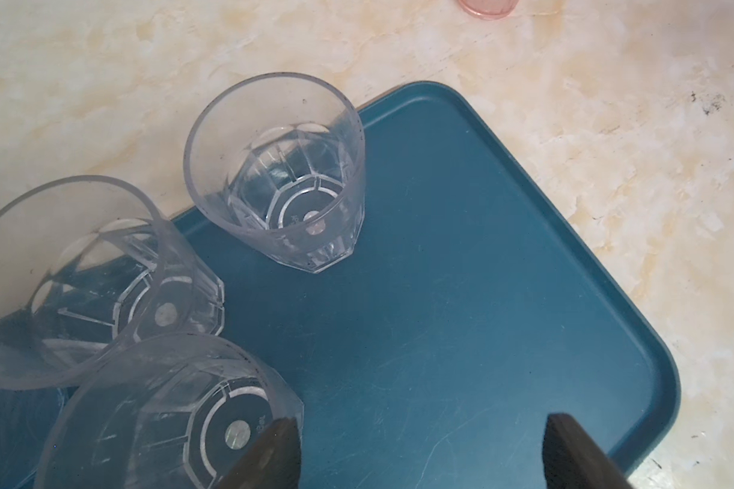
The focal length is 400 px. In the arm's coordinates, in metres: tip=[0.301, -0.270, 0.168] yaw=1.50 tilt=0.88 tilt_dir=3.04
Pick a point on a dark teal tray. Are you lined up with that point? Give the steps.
Dark teal tray: pixel (469, 328)
Spot straight below the gripper: (404, 417)
Error right in the picture ≈ 0.041 m
Error up in the picture ≈ 0.047 m
Picture right, in the arm's axes = (cos(yaw), sin(yaw)) = (cos(1.50), sin(1.50)) = (0.071, 0.997)
Picture up, in the arm's axes = (-sin(yaw), cos(yaw)) = (-0.997, 0.071)
Move = error right × picture right + error up × picture up = 0.041 × (0.071, 0.997) + 0.047 × (-0.997, 0.071) = (-0.044, 0.044) m
Goal = tip + move = (0.301, -0.270) + (-0.044, 0.044) = (0.257, -0.226) m
Distance to move = √((-0.044)² + 0.044²) = 0.062 m
Lined up (within 0.02 m)? 0.062 ≥ 0.02, so no
